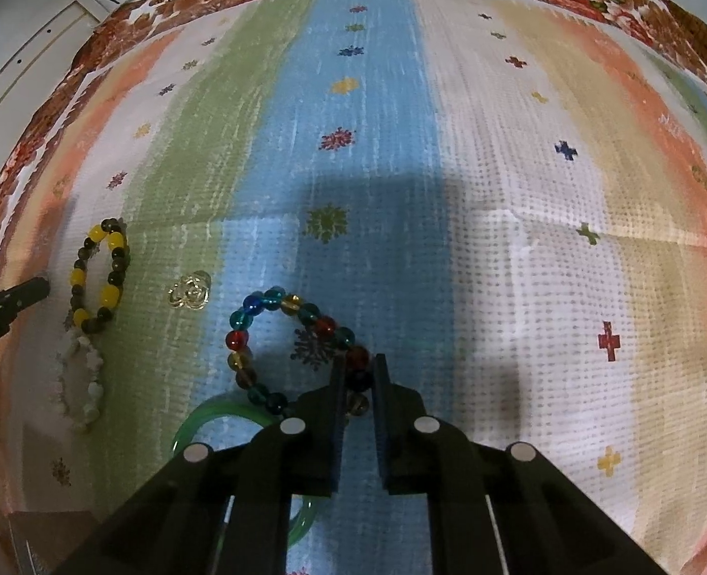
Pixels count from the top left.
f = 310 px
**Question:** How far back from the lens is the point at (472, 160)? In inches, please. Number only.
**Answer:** 6.0

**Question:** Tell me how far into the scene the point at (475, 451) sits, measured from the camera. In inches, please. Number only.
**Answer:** 2.4

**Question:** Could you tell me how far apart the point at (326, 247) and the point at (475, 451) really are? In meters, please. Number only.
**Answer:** 0.111

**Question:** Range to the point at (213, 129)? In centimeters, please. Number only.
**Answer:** 19.4

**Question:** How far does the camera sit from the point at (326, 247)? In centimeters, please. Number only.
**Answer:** 14.7

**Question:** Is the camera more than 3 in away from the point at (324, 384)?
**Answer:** Yes

